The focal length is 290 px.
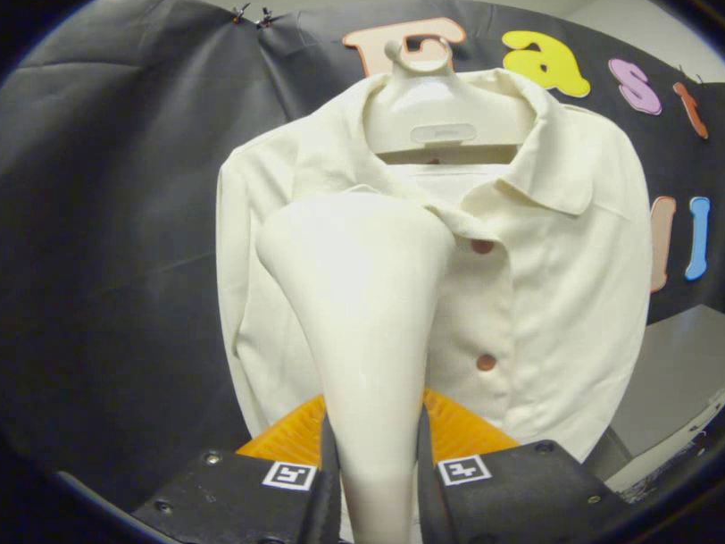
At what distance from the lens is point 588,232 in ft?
0.552

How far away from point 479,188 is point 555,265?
0.086 metres

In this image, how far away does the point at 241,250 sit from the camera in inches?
8.25

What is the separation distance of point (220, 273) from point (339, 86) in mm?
542

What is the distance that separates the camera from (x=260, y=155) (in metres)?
0.207

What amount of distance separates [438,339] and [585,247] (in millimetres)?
139

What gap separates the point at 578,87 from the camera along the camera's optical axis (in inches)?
15.24

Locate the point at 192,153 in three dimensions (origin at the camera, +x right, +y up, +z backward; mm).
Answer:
(-275, 210, -359)

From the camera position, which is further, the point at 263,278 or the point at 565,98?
the point at 565,98

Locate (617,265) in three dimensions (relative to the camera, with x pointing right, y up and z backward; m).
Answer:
(0.211, 0.003, -0.168)

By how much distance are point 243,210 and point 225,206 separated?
0.021 meters

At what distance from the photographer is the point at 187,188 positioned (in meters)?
0.356

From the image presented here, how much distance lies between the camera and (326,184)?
18.6 cm

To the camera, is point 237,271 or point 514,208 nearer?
point 514,208

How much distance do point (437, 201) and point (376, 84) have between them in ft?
0.443

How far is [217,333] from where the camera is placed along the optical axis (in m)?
0.370

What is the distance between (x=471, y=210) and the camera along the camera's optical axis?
0.169m

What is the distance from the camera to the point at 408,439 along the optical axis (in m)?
0.092

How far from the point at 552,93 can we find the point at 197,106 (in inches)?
28.97

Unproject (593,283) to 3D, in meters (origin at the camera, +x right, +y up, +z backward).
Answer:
(0.180, -0.013, -0.172)

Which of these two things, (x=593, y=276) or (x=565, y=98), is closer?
(x=593, y=276)

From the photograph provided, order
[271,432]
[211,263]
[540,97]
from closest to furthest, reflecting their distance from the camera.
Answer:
[271,432] → [540,97] → [211,263]

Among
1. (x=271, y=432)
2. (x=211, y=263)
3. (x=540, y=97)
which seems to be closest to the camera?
(x=271, y=432)
